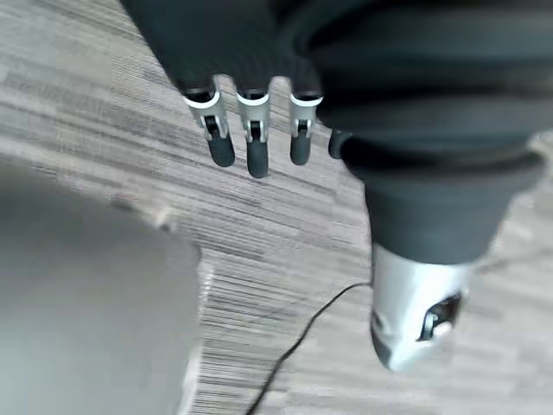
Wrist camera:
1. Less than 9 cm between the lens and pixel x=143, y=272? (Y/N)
N.
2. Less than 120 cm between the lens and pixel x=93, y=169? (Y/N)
Y.
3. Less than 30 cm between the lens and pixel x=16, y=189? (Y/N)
Y.
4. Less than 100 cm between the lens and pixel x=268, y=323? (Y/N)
Y.
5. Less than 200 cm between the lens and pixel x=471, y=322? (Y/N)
Y.
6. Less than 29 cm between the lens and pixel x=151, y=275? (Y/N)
Y.
